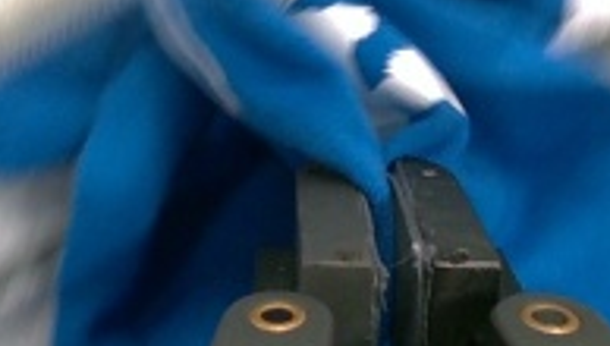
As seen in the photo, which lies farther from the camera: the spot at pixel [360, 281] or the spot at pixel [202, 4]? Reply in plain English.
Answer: The farther one is the spot at pixel [202, 4].
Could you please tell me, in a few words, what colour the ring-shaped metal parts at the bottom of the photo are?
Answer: Gold or brass-coloured
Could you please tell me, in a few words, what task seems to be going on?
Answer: Gripping and handling a piece of fabric
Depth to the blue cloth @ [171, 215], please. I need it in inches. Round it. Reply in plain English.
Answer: The depth is 5 inches.
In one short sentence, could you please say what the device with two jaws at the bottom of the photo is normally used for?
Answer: It is normally used for grasping and holding objects.
